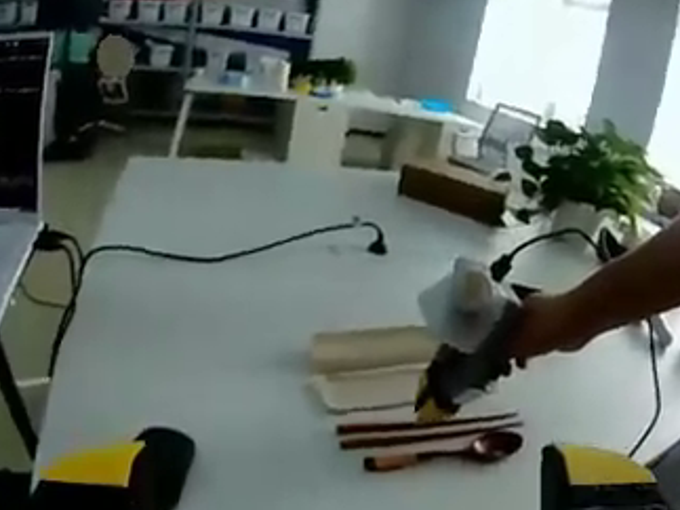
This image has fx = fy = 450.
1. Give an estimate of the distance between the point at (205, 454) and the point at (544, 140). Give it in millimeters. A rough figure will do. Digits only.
1176
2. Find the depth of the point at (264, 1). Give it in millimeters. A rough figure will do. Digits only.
4944
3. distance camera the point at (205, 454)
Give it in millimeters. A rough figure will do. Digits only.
393
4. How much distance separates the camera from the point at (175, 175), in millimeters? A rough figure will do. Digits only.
1094
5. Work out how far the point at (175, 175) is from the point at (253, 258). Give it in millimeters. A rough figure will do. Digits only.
475
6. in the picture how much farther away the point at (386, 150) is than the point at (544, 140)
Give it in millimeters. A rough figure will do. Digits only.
3092
